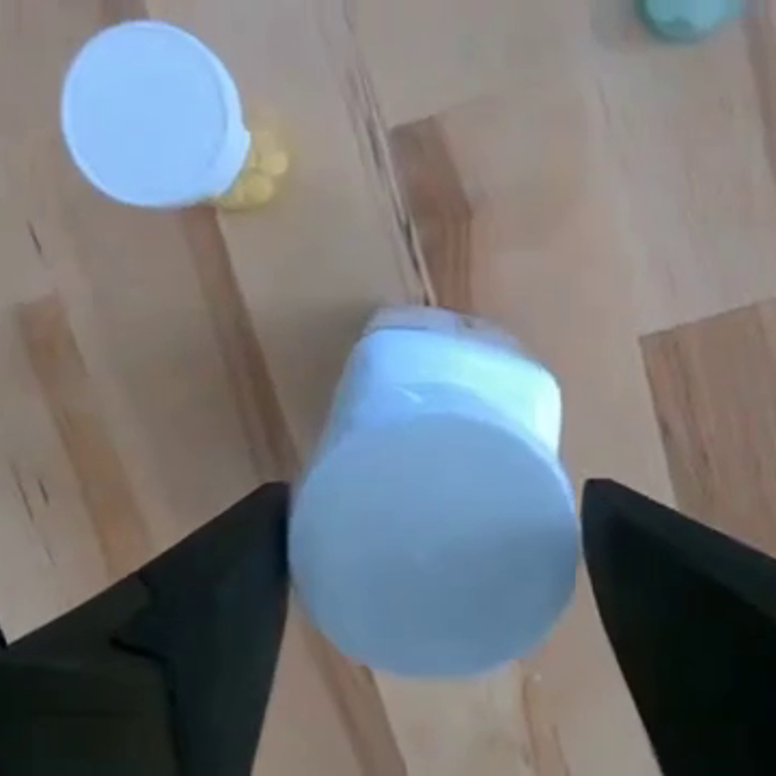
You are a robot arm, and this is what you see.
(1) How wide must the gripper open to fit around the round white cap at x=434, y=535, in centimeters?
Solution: About 3.7 centimeters.
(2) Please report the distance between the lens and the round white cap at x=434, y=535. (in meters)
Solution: Depth: 0.090 meters.
